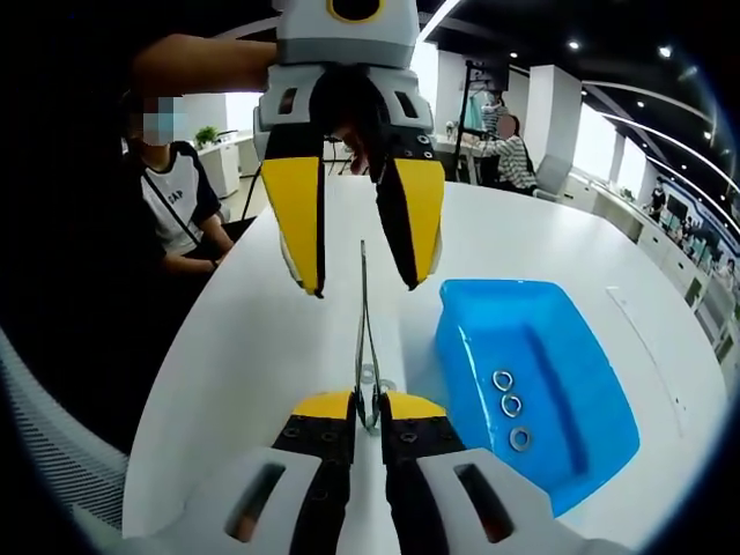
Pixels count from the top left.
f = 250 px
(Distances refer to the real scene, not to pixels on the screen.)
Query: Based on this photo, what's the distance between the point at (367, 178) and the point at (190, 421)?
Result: Around 0.589 metres.
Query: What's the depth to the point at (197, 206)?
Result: Around 0.645 metres.
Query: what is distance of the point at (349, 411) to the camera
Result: Around 0.088 metres.
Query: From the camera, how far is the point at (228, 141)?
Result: Around 2.677 metres.
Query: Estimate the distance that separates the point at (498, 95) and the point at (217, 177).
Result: Around 3.157 metres.
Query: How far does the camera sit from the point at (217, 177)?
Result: Around 2.470 metres.
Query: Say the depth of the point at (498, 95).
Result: Around 1.238 metres.
